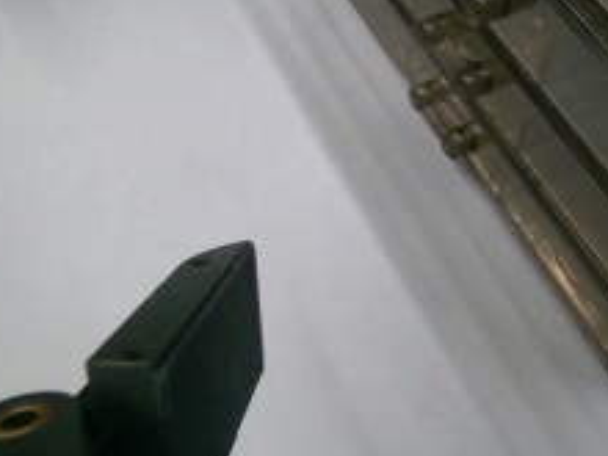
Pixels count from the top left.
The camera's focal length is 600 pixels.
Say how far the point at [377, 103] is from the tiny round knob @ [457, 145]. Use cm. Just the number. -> 5.2
